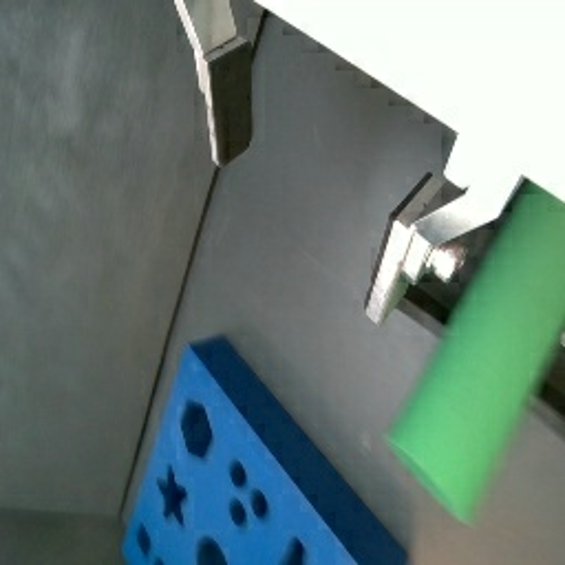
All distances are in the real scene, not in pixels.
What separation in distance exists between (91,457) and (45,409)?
76 millimetres

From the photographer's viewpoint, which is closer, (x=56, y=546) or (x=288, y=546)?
(x=288, y=546)

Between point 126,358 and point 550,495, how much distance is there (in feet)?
1.324

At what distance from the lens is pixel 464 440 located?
0.152 meters

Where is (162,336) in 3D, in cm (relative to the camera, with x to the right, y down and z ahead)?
(-13.5, 4.6, 41.1)

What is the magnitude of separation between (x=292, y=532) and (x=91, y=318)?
0.274 metres

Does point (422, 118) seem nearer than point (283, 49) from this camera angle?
Yes

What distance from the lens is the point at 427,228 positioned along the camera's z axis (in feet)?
0.333

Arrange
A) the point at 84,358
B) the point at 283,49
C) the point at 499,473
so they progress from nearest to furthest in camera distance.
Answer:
the point at 499,473 → the point at 283,49 → the point at 84,358

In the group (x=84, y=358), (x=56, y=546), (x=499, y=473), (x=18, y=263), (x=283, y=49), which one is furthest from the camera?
(x=56, y=546)

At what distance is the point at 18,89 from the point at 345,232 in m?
0.304

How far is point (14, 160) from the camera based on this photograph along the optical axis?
32.1 centimetres

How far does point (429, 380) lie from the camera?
0.168 m

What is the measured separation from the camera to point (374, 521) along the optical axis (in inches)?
10.99

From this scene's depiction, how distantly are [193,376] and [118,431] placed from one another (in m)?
0.185

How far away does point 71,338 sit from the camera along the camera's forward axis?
1.273ft

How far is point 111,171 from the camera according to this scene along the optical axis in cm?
34.0

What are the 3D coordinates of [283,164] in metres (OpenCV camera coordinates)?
(0.007, -0.085, 0.323)

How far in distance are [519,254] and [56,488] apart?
538mm

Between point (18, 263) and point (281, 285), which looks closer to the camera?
point (281, 285)

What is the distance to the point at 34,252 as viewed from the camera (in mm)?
351

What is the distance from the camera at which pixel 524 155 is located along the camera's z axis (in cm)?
6.2

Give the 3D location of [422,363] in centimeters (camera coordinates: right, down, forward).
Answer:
(11.1, 4.4, 26.1)
